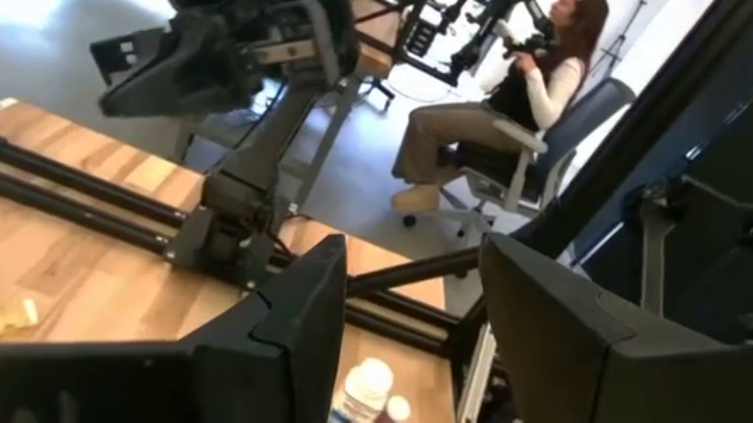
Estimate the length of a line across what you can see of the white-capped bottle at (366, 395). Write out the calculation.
Physical size ≈ 4.9 cm
Edges: (343, 387), (386, 402)
Apparent size = √((386 − 343)² + (402 − 387)²) = 46 px
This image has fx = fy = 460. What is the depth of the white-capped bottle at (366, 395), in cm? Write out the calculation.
Distance from the camera = focal length × physical size ÷ apparent size = 460 × 4.9 ÷ 46 = 49.0 cm
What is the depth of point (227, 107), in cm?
29.0
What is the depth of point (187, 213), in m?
0.649
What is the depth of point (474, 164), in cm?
213.0
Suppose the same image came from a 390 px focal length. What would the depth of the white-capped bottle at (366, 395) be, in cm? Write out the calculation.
Distance from the camera = focal length × physical size ÷ apparent size = 390 × 4.9 ÷ 46 = 41.5 cm
